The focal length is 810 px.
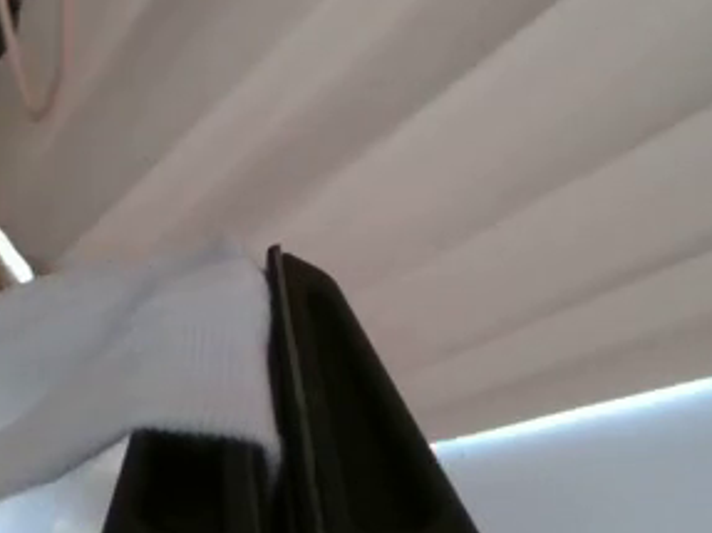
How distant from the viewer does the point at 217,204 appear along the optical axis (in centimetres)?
108.1

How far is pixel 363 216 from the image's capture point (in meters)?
1.045

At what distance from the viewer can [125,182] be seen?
1.079m

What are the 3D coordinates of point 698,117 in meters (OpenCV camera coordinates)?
(0.307, -0.136, 0.837)

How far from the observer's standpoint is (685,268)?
101.9 centimetres

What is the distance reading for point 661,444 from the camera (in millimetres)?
1191

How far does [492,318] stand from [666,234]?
0.269 m

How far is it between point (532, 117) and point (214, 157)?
1.217 ft

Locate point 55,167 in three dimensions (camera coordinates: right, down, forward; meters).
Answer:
(-0.419, -0.142, 1.084)

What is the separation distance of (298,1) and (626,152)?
0.362 m

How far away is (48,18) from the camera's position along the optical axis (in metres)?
0.855

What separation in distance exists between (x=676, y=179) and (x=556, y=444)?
0.554 metres

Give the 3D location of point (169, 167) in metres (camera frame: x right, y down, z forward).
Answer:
(-0.244, -0.131, 1.036)

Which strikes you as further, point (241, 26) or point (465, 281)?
point (465, 281)

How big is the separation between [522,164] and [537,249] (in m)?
0.147

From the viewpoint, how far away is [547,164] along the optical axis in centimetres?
92.0

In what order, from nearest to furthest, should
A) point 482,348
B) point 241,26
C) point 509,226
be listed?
1. point 241,26
2. point 509,226
3. point 482,348

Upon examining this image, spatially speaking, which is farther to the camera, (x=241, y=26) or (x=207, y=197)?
(x=207, y=197)

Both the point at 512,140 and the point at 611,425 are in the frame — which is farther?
the point at 611,425

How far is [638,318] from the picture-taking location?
1.112 m

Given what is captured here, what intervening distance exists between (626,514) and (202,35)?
84.7 cm

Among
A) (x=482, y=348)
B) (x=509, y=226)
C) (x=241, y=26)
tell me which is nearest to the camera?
(x=241, y=26)

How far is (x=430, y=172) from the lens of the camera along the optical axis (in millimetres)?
958
